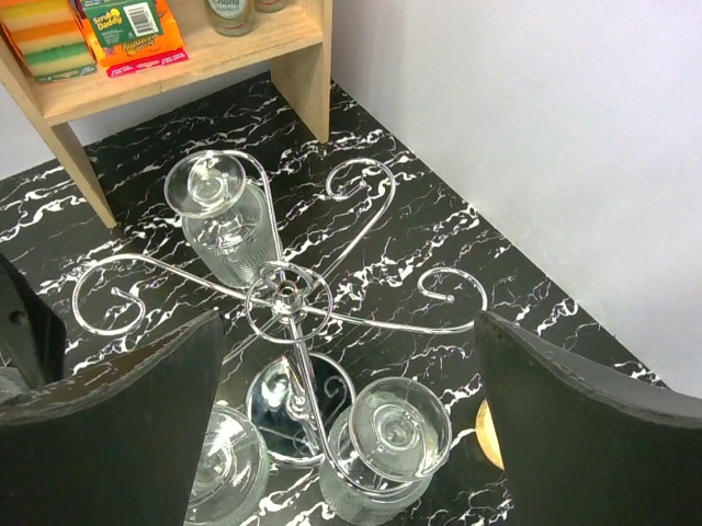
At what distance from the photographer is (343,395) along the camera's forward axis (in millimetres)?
568

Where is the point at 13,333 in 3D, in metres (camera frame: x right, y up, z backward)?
(-0.214, -0.041, -0.266)

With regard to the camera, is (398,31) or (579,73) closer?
(579,73)

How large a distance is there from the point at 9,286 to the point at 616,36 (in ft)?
1.835

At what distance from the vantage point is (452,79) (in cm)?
62.6

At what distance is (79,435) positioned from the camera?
0.229 ft

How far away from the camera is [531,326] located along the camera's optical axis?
641mm

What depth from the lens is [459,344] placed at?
61.8 centimetres

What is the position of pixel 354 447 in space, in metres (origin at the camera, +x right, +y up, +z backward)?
(0.000, -0.094, -0.224)

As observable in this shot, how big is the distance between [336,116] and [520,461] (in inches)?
31.69

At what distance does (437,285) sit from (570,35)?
362mm

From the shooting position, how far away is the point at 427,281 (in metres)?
0.667

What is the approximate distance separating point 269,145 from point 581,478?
30.60 inches

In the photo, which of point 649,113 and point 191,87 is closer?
point 649,113

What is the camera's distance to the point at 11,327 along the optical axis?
0.866 feet

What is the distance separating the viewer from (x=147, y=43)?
0.524m

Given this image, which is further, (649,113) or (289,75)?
(289,75)

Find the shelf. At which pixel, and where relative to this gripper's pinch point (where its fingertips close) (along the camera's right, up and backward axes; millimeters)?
(197,64), offset (-203, 285, -406)
